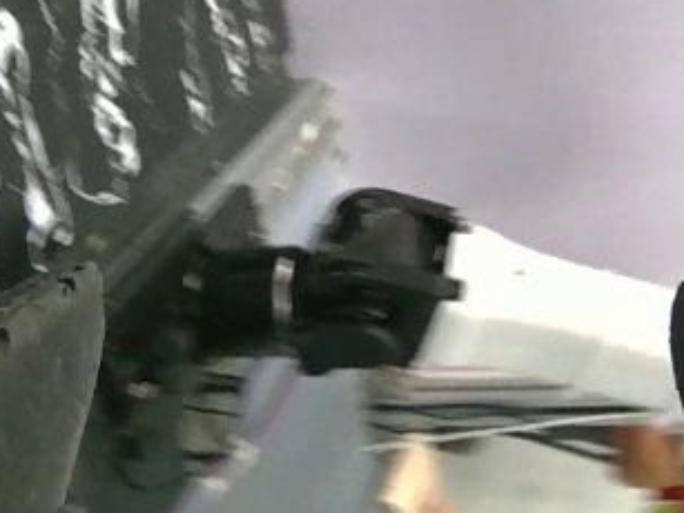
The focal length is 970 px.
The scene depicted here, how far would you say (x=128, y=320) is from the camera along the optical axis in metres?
0.485

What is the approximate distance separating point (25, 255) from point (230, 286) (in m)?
0.131

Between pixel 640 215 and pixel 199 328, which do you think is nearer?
pixel 199 328

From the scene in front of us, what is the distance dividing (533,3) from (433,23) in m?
0.078

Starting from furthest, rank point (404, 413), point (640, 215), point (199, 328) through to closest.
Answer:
point (404, 413) → point (640, 215) → point (199, 328)

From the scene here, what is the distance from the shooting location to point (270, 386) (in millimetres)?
662

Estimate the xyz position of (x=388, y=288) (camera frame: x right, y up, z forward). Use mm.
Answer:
(24, -15, 481)

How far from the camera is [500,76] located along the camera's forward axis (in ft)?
2.410

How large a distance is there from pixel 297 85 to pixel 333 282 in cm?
28.9

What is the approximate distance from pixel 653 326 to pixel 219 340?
231 mm

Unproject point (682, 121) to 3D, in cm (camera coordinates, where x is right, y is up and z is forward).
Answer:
(26.0, 10.2, 71.2)

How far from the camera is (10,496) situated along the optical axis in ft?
0.397

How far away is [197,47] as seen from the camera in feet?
1.894

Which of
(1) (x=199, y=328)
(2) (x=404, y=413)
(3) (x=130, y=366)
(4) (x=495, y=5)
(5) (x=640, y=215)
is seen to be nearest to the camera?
(3) (x=130, y=366)

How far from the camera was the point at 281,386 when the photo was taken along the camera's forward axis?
679mm

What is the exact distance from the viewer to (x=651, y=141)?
0.727 meters

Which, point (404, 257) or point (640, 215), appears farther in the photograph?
point (640, 215)

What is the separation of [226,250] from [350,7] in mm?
276

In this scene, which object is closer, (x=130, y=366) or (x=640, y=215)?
(x=130, y=366)

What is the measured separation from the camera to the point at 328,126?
0.788 meters

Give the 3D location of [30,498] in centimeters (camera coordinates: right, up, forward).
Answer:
(-3.9, -3.0, 12.6)

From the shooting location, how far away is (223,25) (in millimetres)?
616

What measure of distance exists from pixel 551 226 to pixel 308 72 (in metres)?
0.235
